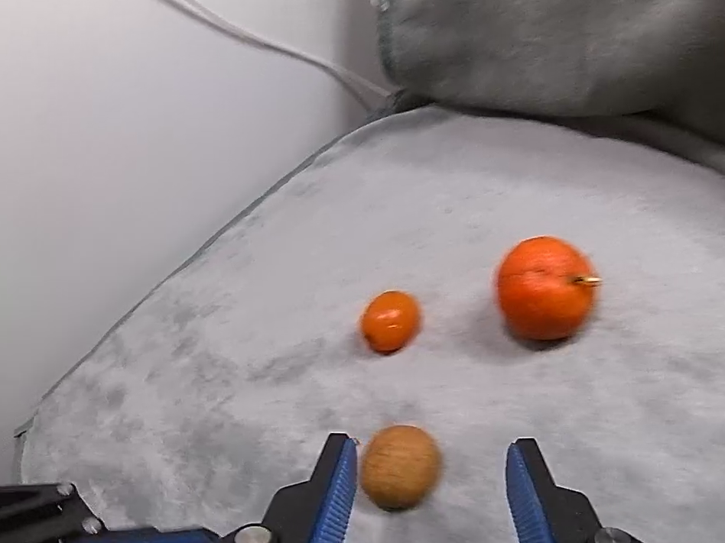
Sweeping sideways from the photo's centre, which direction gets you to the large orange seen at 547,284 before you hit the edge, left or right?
Right.
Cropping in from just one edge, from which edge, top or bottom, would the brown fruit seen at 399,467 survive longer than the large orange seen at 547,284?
Top.
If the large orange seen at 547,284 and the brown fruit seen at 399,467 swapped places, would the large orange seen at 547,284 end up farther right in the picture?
No.
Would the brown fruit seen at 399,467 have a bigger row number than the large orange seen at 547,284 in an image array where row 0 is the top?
Yes.
